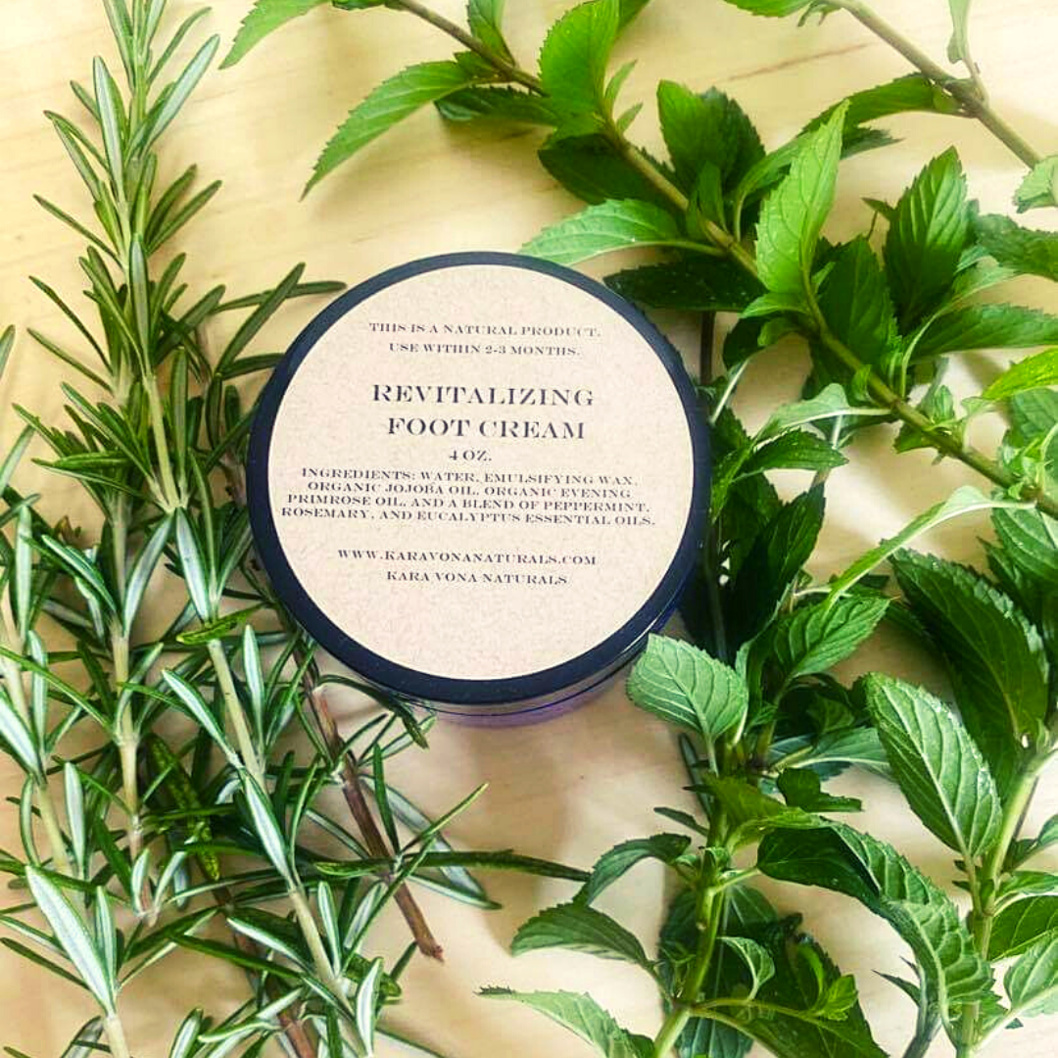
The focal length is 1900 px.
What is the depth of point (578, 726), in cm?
33.2
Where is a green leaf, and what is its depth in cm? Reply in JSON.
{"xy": [981, 655], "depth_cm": 31.1}
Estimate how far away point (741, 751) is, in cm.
31.0
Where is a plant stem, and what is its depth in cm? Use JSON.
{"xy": [990, 884], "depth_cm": 29.4}
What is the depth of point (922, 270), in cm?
32.3
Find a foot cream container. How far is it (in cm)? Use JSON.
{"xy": [479, 481], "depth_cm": 31.1}
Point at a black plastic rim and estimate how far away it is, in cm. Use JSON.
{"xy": [447, 684], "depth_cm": 30.3}
